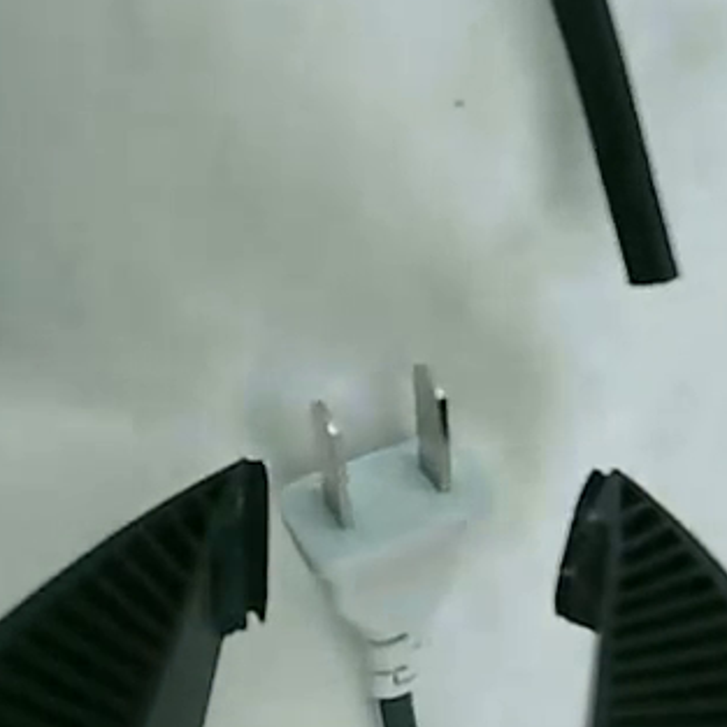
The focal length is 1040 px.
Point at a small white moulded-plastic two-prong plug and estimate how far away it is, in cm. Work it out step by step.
Location: (377, 521)
Edge pixels: (313, 570), (487, 486)
Size in the image = sqrt((487 - 313)^2 + (570 - 486)^2) = 193 px
Real size ≈ 2.5 cm
Depth = focal length * real size / size in the image = 1040 * 2.5 / 193 = 13.5 cm
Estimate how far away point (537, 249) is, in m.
0.12
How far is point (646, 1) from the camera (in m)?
0.10
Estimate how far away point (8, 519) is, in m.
0.14
